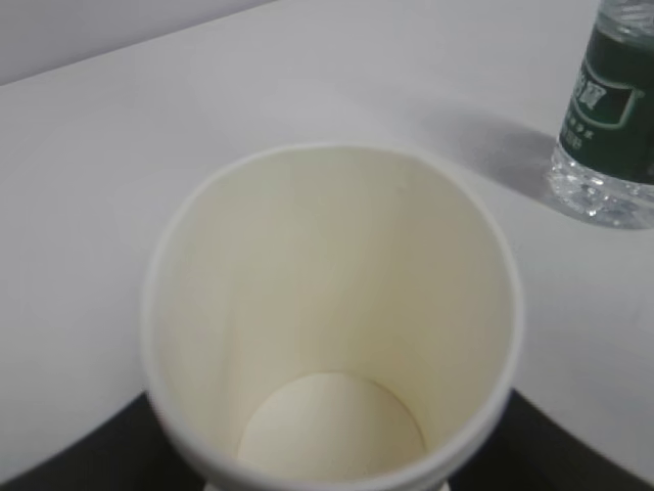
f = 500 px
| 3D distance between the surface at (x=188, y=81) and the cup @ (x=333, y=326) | 10 inches |
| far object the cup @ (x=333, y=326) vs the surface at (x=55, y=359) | the surface at (x=55, y=359) |
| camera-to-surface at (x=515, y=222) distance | 9 inches |
